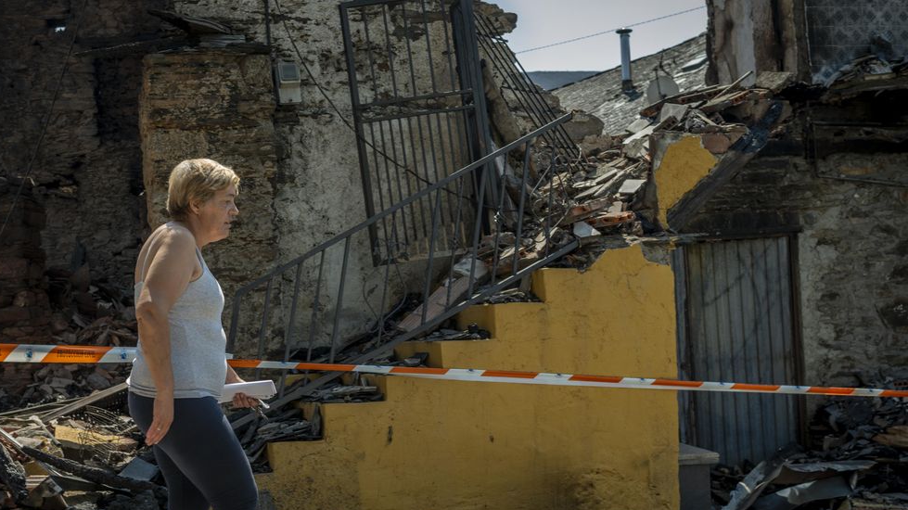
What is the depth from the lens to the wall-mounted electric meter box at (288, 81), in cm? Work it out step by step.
Edge pixels: (287, 59), (290, 104)
Actual size across the line of sight ≈ 33.3 cm
Size in the image = √((290 - 287)² + (104 - 59)²) = 45 px
Focal length ≈ 1060 px
Distance from the camera = focal length × actual size / size in the image = 1060 × 33.3 / 45 = 784.4 cm
